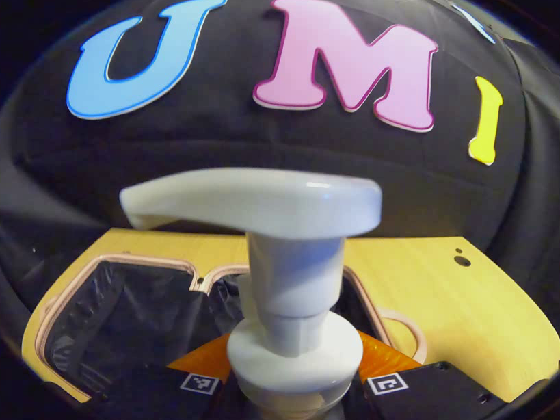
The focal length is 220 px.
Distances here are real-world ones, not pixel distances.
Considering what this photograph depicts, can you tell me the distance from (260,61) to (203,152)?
0.682ft

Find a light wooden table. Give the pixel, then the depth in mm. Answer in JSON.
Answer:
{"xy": [473, 310], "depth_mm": 276}

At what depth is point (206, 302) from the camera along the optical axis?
264 millimetres

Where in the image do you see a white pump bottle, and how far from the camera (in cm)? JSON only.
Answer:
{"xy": [290, 276], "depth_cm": 5.5}

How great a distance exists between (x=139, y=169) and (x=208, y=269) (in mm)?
282

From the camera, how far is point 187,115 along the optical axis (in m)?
0.33

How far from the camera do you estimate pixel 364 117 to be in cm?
35.1

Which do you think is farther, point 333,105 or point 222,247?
point 222,247

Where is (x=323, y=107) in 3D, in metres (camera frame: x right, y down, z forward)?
(0.070, -0.200, 0.337)

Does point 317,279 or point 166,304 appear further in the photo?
point 166,304

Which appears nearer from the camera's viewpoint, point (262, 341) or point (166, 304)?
point (262, 341)

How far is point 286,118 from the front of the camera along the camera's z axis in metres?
0.35

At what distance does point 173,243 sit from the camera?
50.8 centimetres

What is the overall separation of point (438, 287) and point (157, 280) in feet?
1.83

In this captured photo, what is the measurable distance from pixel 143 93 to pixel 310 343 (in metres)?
0.44

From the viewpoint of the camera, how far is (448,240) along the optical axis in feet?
1.82

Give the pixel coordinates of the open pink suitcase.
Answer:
(118, 317)

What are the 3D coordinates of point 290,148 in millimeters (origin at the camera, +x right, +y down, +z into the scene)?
(18, -125, 382)

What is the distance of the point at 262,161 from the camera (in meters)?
0.40

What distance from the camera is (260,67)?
0.939 feet
